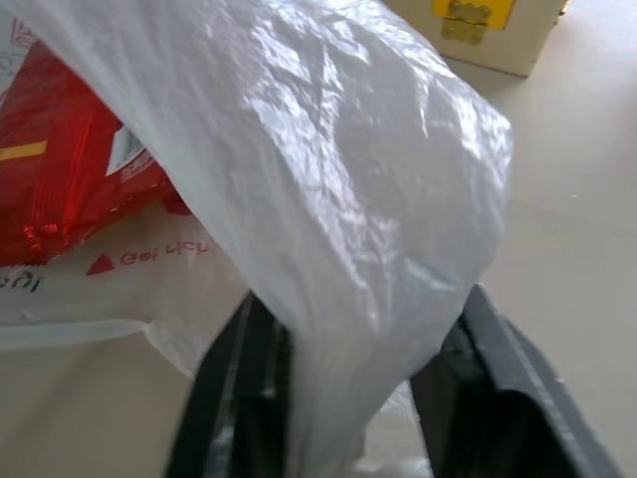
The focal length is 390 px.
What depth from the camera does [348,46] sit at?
3.31 inches

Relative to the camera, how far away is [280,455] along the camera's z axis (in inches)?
2.39

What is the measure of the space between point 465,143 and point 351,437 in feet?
0.178

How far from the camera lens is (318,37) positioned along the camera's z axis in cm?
8.5

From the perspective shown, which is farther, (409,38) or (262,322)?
(409,38)

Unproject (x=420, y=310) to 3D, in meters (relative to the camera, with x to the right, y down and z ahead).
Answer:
(0.017, 0.011, 0.061)

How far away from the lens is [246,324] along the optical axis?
6.4 cm

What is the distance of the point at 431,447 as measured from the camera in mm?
66

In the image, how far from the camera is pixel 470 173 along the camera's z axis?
0.068m

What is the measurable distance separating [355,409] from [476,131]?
0.177ft

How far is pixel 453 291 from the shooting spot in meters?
0.062

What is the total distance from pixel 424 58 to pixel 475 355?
62mm

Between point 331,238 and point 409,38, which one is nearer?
point 331,238

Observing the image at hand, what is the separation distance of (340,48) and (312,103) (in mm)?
18

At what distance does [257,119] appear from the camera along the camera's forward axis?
2.73 inches

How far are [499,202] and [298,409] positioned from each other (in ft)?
0.160

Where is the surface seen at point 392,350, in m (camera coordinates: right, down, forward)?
(0.012, 0.017, 0.061)

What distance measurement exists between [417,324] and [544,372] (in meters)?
0.021

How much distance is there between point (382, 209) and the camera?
66 millimetres

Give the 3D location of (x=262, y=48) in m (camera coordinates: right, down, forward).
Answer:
(-0.011, -0.040, 0.081)
